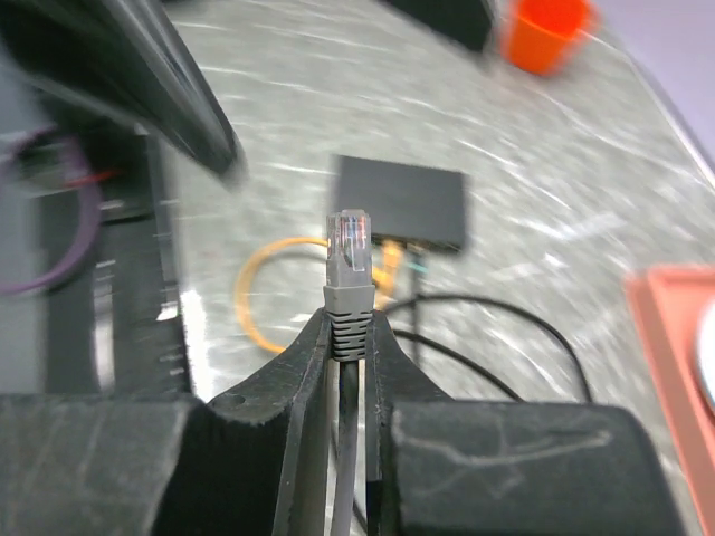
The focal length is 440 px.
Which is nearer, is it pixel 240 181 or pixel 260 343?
pixel 260 343

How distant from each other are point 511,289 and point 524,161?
0.192 metres

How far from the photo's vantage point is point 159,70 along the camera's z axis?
89 millimetres

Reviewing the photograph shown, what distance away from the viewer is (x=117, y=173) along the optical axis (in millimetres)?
494

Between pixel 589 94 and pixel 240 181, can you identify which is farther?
pixel 589 94

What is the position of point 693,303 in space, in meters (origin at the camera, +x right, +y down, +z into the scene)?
(0.381, 0.043, 0.506)

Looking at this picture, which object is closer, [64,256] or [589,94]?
[64,256]

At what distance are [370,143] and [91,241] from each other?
33.8 centimetres

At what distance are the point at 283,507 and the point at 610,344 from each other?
50.9cm

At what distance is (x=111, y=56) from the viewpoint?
0.334 feet

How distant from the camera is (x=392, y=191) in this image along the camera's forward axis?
0.506 m

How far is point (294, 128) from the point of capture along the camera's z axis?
55.7 centimetres

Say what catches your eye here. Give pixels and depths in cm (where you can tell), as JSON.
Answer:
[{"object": "plug", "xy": [349, 250], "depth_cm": 12.9}, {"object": "limp cord", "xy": [343, 448]}, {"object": "switch", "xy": [402, 201], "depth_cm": 50.1}, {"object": "yellow lead", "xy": [244, 293], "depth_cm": 45.9}, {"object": "counter", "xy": [536, 180], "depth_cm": 57.2}]

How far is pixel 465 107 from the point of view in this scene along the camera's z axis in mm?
609

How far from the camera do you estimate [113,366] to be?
411mm

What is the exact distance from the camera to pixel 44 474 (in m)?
0.030

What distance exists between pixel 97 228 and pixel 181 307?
12.9 cm

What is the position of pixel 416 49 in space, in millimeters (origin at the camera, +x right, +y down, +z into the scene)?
(75, -320, 647)
